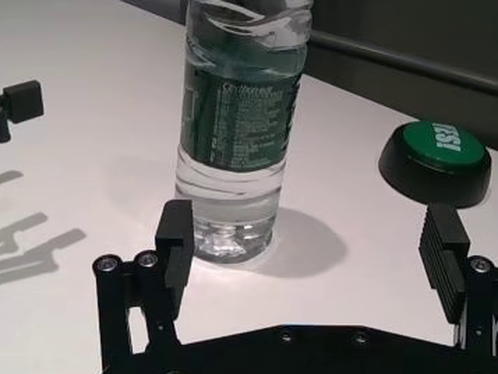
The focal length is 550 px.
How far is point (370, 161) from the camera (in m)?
0.436
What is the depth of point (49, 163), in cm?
38.1
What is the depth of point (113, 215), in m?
0.343
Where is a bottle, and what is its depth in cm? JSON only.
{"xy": [249, 18], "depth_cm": 24.4}
